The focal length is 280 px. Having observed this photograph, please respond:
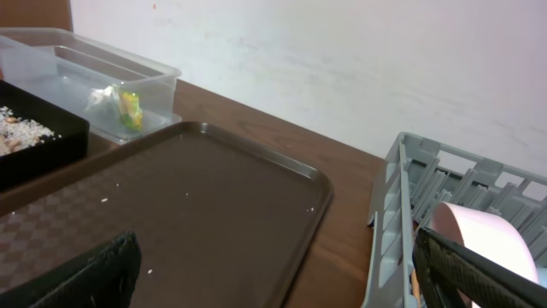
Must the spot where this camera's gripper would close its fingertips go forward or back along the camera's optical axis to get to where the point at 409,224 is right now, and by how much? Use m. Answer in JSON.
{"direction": "forward", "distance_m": 0.154}

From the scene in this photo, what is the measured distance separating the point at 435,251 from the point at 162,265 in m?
0.255

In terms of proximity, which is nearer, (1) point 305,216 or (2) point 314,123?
(1) point 305,216

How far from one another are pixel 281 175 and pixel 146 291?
0.256m

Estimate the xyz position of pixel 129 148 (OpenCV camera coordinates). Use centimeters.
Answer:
(-21.1, -0.6, 41.3)

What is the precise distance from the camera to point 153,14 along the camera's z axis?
0.719 metres

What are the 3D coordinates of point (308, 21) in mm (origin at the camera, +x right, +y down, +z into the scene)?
(77, -264, 558)

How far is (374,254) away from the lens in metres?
0.292

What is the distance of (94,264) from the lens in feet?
0.238

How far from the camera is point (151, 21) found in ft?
2.395

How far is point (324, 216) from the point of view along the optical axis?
1.279 ft

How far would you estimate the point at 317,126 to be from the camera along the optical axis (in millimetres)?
632

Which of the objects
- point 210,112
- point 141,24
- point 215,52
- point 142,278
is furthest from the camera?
point 141,24

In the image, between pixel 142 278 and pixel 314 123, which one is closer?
pixel 142 278

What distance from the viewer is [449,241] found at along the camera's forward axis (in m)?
0.081

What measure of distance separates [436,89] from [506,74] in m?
0.101

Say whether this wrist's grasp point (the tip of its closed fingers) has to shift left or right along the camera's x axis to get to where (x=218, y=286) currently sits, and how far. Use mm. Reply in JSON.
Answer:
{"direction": "left", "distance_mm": 50}

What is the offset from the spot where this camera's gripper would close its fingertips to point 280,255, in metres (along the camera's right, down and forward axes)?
(0.011, 0.080, 0.216)

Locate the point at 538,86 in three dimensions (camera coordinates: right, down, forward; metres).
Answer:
(0.431, -0.106, 0.442)

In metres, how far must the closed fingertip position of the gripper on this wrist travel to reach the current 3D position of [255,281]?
0.205

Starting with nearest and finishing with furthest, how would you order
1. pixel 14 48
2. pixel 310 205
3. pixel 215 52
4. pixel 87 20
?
1. pixel 310 205
2. pixel 14 48
3. pixel 215 52
4. pixel 87 20

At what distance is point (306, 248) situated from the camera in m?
0.325

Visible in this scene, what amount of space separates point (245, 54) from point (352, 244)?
18.88 inches

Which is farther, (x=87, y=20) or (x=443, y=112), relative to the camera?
(x=87, y=20)

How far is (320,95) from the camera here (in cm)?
60.2

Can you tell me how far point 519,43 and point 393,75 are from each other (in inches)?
7.28
